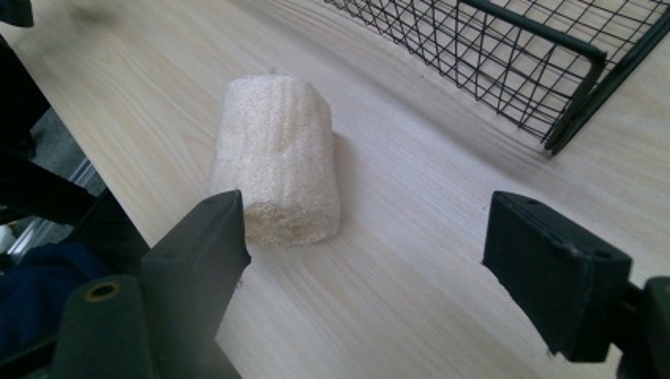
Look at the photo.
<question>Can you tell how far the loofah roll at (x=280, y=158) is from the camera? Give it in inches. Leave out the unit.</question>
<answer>6.1</answer>
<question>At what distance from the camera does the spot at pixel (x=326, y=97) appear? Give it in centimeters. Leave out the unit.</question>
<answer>22.5</answer>
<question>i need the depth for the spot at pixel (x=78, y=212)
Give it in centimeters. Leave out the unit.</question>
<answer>51.3</answer>
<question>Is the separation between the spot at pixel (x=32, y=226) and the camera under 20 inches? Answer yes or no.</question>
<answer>no</answer>
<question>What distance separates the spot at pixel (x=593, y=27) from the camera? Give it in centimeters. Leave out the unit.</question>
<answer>17.9</answer>
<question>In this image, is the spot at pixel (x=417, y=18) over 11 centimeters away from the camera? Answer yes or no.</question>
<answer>yes</answer>
